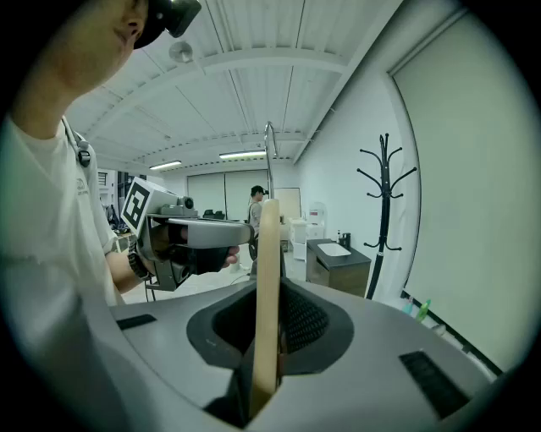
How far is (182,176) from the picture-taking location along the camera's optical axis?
424.7cm

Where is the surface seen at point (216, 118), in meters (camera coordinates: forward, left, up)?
(1.921, 1.003, 1.797)

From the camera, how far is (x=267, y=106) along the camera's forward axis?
5.687 feet

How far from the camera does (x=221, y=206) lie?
14.728 ft

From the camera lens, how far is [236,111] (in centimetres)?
178.3

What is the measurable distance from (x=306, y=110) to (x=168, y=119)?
8.128 ft

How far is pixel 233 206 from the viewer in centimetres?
456.8

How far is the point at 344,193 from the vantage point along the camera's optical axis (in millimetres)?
1588

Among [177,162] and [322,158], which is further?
[177,162]

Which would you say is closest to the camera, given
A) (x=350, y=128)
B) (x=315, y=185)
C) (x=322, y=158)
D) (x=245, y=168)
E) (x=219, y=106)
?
(x=350, y=128)

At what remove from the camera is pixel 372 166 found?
3.256ft

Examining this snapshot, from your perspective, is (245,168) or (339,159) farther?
(245,168)

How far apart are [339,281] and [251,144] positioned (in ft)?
11.30

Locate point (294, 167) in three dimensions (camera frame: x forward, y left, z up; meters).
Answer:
(4.152, -0.806, 1.643)

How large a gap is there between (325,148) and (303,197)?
5.949ft

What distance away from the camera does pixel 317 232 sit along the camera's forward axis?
2319 millimetres

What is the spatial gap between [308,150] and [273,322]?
3522mm

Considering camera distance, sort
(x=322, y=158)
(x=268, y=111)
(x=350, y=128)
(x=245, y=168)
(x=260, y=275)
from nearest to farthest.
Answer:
(x=260, y=275), (x=350, y=128), (x=268, y=111), (x=322, y=158), (x=245, y=168)

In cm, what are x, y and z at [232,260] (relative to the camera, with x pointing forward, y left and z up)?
(19.1, 6.0, -7.1)

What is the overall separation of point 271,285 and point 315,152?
9.899ft

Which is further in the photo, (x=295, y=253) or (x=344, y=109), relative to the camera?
(x=295, y=253)

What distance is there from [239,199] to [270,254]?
4.63 m

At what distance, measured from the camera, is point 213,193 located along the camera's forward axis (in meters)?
4.42
